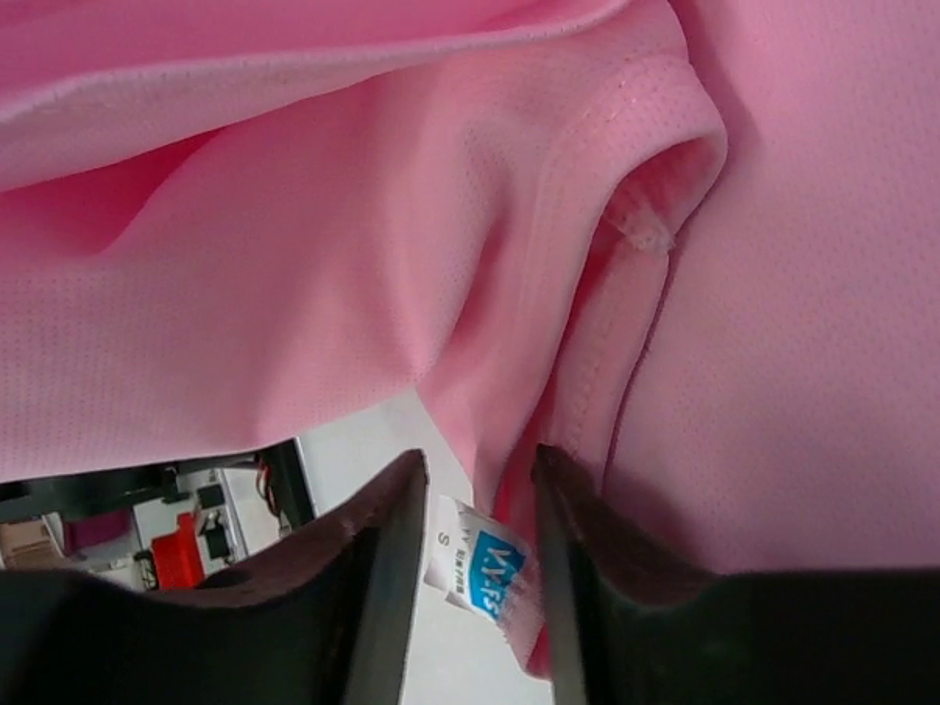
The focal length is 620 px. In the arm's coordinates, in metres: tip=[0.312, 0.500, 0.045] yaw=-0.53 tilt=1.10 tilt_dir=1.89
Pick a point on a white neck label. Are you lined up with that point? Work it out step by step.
White neck label: pixel (487, 581)
Going straight down, the gripper lands at: (480, 458)
Error right in the image ≈ 0.012 m
Error up in the image ≈ -0.026 m
Image right, in the arm's axes = (cos(yaw), sin(yaw)) = (cos(-0.53), sin(-0.53)) = (0.863, -0.506)
Image up, in the arm's axes = (-sin(yaw), cos(yaw)) = (0.506, 0.863)
Move = error right * image right + error up * image up = 0.012 * (0.863, -0.506) + (-0.026) * (0.506, 0.863) = (-0.003, -0.029) m
New position = tip + move = (0.312, 0.500) + (-0.003, -0.029) = (0.309, 0.471) m
Distance to move = sqrt((-0.003)^2 + (-0.029)^2) = 0.029 m
Lined up (within 0.02 m)? 0.029 >= 0.02, so no
